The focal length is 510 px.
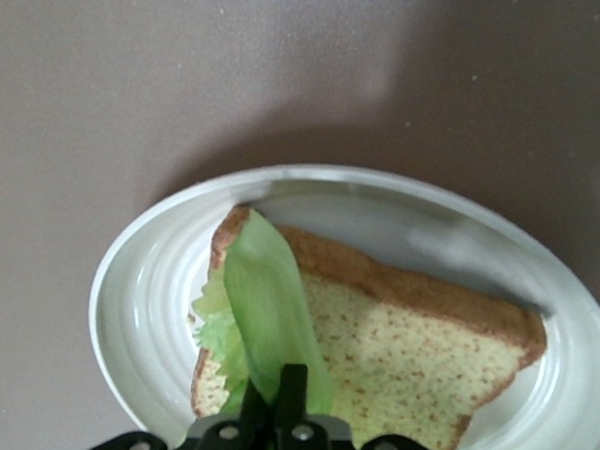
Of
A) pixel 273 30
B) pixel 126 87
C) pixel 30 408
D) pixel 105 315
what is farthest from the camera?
pixel 30 408

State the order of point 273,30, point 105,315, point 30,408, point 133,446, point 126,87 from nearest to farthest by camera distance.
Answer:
1. point 133,446
2. point 273,30
3. point 126,87
4. point 105,315
5. point 30,408

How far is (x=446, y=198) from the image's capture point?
5.77 inches

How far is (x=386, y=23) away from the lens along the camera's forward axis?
142 millimetres

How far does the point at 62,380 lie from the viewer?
0.291 meters

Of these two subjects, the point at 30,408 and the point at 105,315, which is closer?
the point at 105,315

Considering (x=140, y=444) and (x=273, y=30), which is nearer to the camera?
(x=140, y=444)

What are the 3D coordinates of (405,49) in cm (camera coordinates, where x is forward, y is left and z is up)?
(14.5, -3.1, 5.1)

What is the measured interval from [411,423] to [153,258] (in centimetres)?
11.5

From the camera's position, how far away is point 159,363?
234mm

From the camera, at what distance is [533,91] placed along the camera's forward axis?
0.143 meters

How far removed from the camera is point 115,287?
0.196 meters

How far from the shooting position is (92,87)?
0.177 meters

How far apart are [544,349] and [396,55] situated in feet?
0.355

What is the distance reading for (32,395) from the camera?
309 mm

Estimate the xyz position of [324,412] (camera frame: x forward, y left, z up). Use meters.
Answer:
(0.155, -0.007, -0.056)

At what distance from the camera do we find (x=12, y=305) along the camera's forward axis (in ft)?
0.861

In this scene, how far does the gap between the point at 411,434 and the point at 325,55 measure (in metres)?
0.141

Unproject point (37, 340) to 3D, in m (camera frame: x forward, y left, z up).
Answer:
(0.274, 0.139, -0.061)

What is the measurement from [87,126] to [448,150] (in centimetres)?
12.8

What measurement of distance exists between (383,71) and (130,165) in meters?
0.101

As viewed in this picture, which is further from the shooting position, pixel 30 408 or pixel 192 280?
pixel 30 408

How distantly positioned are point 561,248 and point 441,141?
0.057 m
